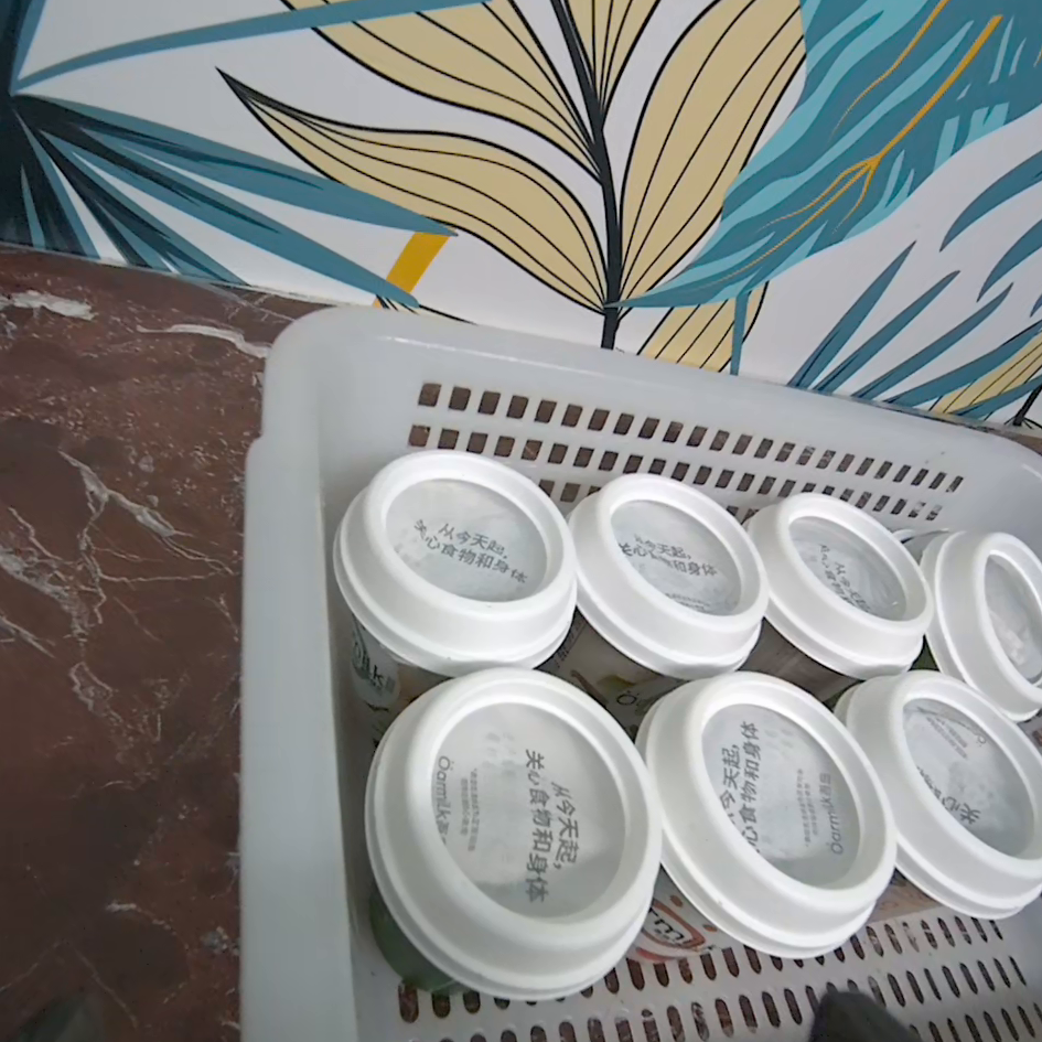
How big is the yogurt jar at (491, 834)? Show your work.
True size ≈ 6.8 cm
Edges: (366, 834), (659, 834)
Size in the image = 659 − 366 = 293 px
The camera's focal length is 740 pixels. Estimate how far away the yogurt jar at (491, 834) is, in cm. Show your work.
Distance = focal length × true size / size in the image = 740 × 6.8 / 293 = 17.2 cm
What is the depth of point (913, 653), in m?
0.261
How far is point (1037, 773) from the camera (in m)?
0.234
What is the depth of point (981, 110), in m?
0.444
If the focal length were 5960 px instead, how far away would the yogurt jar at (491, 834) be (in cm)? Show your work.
Distance = focal length × true size / size in the image = 5960 × 6.8 / 293 = 138.3 cm
